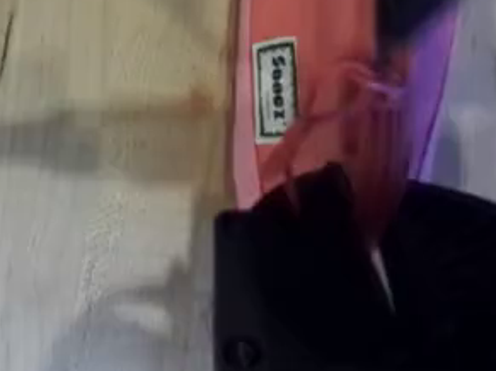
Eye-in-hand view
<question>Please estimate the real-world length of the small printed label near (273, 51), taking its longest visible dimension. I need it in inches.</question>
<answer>I'd put the small printed label near (273, 51) at 1.3 in.</answer>
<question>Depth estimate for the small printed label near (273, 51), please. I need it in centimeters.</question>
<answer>20.3 cm or so.</answer>
